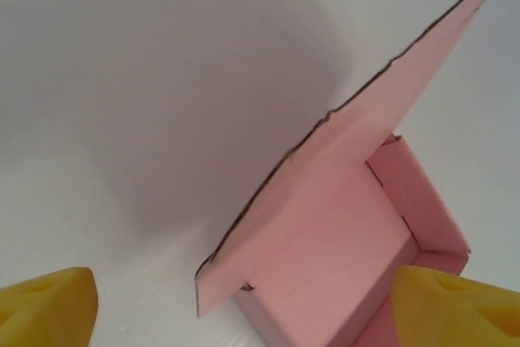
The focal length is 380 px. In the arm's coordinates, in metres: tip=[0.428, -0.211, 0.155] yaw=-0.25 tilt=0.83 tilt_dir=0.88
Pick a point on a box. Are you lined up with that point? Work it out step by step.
Box: at (342, 242)
Where the gripper would land, going straight down: (148, 265)
Offset right in the picture ≈ 0.137 m
Offset up in the picture ≈ 0.014 m
Picture right, in the arm's axes = (cos(yaw), sin(yaw)) = (cos(-0.25), sin(-0.25)) = (0.969, -0.247)
Picture up, in the arm's axes = (-sin(yaw), cos(yaw)) = (0.247, 0.969)
Move = offset right * picture right + offset up * picture up = 0.137 * (0.969, -0.247) + 0.014 * (0.247, 0.969) = (0.136, -0.020) m
Goal = tip + move = (0.428, -0.211) + (0.136, -0.020) = (0.564, -0.231) m
Length of the move = sqrt(0.136^2 + (-0.020)^2) = 0.137 m
Lined up (within 0.02 m)? 0.137 >= 0.02, so no
